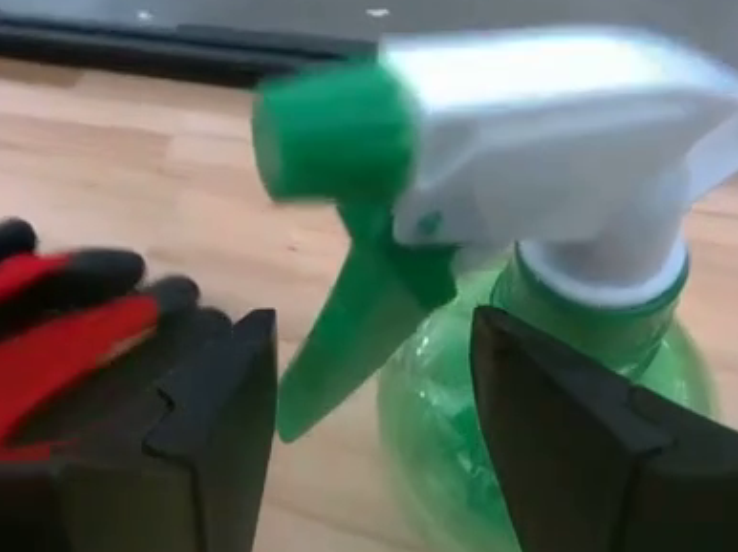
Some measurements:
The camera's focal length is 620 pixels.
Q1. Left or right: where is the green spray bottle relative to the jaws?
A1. Pretty sure it's right.

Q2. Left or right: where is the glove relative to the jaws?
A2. Pretty sure it's left.

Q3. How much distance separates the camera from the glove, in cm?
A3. I'd say 18.4 centimetres.

